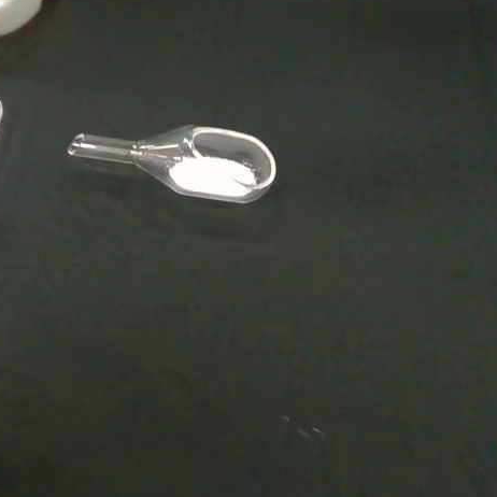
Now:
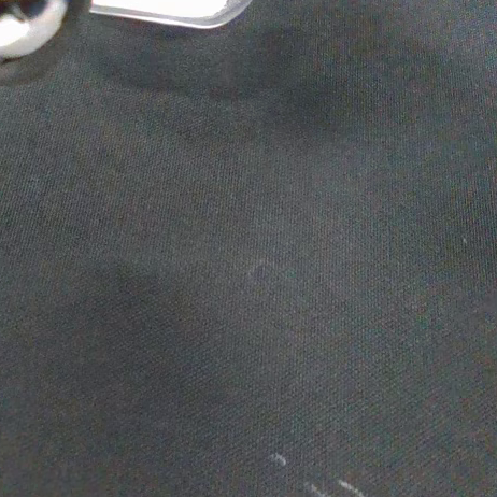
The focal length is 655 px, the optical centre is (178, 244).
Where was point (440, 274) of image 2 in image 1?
[371, 329]
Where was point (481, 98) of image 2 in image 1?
[397, 234]
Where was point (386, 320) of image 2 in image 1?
[343, 352]
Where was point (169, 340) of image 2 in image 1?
[235, 361]
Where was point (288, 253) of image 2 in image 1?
[294, 318]
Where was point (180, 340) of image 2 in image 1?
[240, 361]
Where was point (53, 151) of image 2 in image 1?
[171, 264]
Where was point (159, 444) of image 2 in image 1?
[232, 411]
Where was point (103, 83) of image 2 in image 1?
[194, 226]
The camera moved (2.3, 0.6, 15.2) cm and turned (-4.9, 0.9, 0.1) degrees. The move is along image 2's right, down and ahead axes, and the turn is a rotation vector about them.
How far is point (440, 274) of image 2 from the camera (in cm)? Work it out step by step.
Match in image 1: (371, 329)
Lens distortion: small
Corrected for the turn = (371, 329) rotated by (4.9, -0.9, -0.1) degrees = (359, 272)
Shift in x = 359 - 440 = -81 px
Pixels from centre = 359 - 178 = 181 px
Depth = (focal length * move right - pixels from centre * move ahead) / shift = (655 * 2.3 - 181 * 15.2) / (-81) = (1506.5 - 2751.2) / (-81) = -1244.7 / (-81) = 15.4 cm
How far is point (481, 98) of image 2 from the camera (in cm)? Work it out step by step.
Match in image 1: (397, 234)
Lens distortion: small
Corrected for the turn = (397, 234) rotated by (4.9, -0.9, -0.1) degrees = (387, 178)
Shift in x = 387 - 481 = -94 px
Pixels from centre = 387 - 178 = 209 px
Depth = (focal length * move right - pixels from centre * move ahead) / shift = (655 * 2.3 - 209 * 15.2) / (-94) = (1506.5 - 3176.8) / (-94) = -1670.3 / (-94) = 17.8 cm
